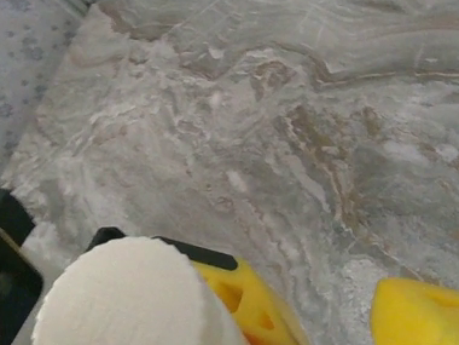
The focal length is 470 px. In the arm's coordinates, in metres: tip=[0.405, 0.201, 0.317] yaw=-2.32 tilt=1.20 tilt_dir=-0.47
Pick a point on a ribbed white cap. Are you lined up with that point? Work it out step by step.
Ribbed white cap: at (131, 318)
Spot straight below the gripper: (180, 304)
Gap right in the image: about -0.005 m
Gap up in the image: about -0.003 m
Image right, in the arm's axes = (cos(yaw), sin(yaw)) = (cos(-2.32), sin(-2.32)) = (-0.681, -0.732)
Image up, in the arm's axes = (-sin(yaw), cos(yaw)) = (0.732, -0.681)
Move = gap right * image right + gap up * image up = -0.005 * (-0.681, -0.732) + (-0.003) * (0.732, -0.681) = (0.001, 0.006) m
Goal = tip + move = (0.405, 0.201) + (0.001, 0.006) = (0.406, 0.207) m
Distance to move = sqrt(0.001^2 + 0.006^2) = 0.006 m
Lined up (within 0.02 m)? 0.006 < 0.02, so yes
